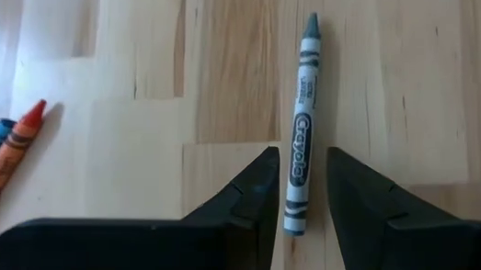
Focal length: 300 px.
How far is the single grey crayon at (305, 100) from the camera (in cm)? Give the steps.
Actual size ≈ 9.2 cm
Edge pixels: (293, 236), (314, 13)
Size in the image = √((314 − 293)² + (236 − 13)²) = 224 px
Distance from the camera = focal length × actual size / size in the image = 300 × 9.2 / 224 = 12.3 cm
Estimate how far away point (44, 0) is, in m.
0.153
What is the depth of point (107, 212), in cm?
13.1
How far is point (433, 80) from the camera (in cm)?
12.2
